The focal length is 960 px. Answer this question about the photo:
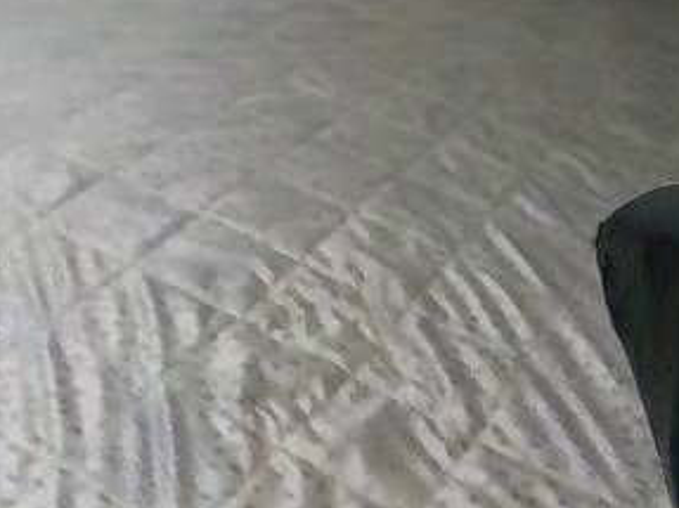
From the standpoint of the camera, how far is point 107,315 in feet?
2.17

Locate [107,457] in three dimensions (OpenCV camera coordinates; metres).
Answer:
(-0.137, 0.119, 0.566)

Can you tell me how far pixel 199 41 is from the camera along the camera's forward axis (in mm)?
1050

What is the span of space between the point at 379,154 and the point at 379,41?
0.28 m

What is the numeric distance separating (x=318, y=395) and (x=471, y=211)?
291 mm

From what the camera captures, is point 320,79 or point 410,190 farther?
point 320,79

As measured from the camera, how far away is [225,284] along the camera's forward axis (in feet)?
2.35

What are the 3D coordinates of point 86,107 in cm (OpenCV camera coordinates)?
(-24.0, -13.8, 88.3)

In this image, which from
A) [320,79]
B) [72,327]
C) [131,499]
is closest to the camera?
[131,499]

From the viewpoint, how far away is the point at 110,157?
32.41 inches

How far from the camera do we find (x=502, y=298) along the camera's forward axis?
0.77 m

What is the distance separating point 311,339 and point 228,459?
0.13m

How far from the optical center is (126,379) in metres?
0.62

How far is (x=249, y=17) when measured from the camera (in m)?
1.13

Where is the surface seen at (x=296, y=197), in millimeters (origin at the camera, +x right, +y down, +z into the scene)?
(-38, -49, 830)

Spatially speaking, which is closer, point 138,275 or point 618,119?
point 138,275

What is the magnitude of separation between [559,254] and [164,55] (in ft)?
1.49

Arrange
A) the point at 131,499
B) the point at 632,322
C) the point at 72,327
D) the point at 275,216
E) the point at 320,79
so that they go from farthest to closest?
the point at 320,79, the point at 275,216, the point at 72,327, the point at 131,499, the point at 632,322

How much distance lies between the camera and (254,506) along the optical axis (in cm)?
56.1

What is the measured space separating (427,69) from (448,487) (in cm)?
60.6

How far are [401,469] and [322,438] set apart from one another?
0.165 ft

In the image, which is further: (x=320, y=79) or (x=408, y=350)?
(x=320, y=79)

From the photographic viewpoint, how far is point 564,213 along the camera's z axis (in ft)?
2.94
